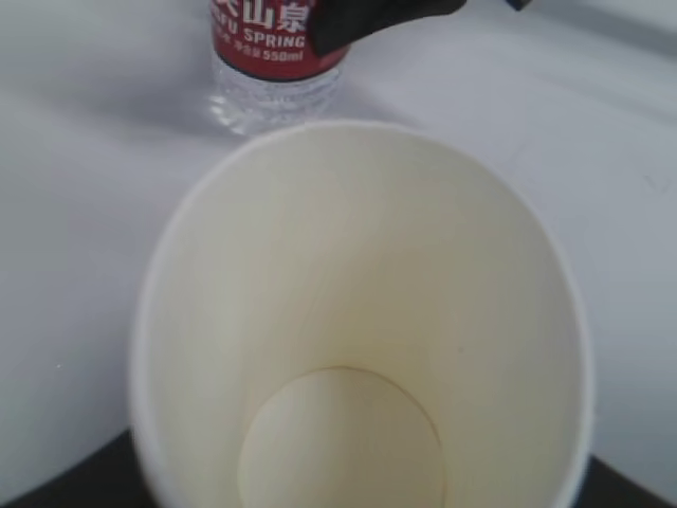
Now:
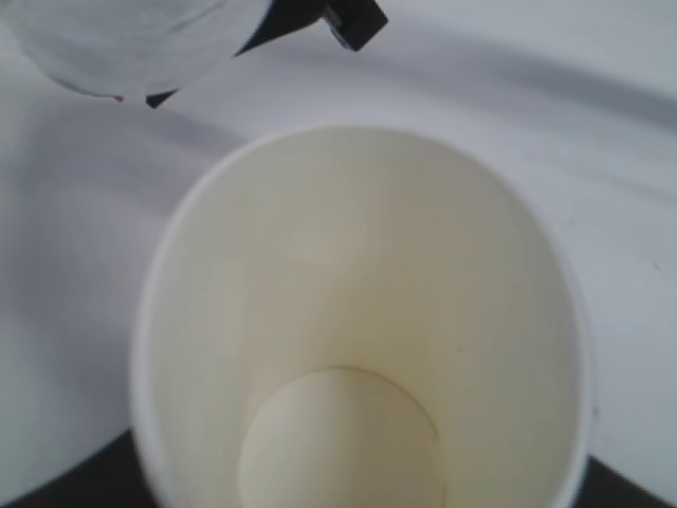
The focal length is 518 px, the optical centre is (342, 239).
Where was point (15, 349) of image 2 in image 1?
[23, 193]
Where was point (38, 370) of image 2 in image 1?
[46, 213]
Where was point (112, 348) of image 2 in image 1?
[119, 201]
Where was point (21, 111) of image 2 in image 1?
out of view
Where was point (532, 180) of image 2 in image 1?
[532, 89]
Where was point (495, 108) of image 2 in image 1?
[498, 24]
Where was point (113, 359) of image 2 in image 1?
[120, 210]
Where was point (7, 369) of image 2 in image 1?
[16, 209]
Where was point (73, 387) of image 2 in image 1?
[81, 231]
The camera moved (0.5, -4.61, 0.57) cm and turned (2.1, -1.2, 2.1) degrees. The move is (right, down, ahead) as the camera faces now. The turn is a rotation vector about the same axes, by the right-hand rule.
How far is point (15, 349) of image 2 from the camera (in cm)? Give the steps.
Match in image 1: (23, 193)
Lens distortion: small
Without the rotation = (23, 193) rotated by (-2.1, 1.2, -2.1) degrees = (37, 224)
Disparity in y = 224 - 349 = -125 px
Pixels from centre = 224 - 239 = -15 px
Depth = (focal length * move down - pixels from centre * move ahead) / disparity = (518 * (-4.61) - (-15) * 0.57) / (-125) = (-2387.98 - (-8.55)) / (-125) = -2379.43 / (-125) = 19.0 cm
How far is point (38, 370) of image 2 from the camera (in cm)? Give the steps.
Match in image 1: (46, 213)
Lens distortion: small
Without the rotation = (46, 213) rotated by (-2.1, 1.2, -2.1) degrees = (60, 243)
Disparity in y = 243 - 370 = -127 px
Pixels from centre = 243 - 239 = 4 px
Depth = (focal length * move down - pixels from centre * move ahead) / disparity = (518 * (-4.61) - 4 * 0.57) / (-127) = (-2387.98 - 2.28) / (-127) = -2390.26 / (-127) = 18.8 cm
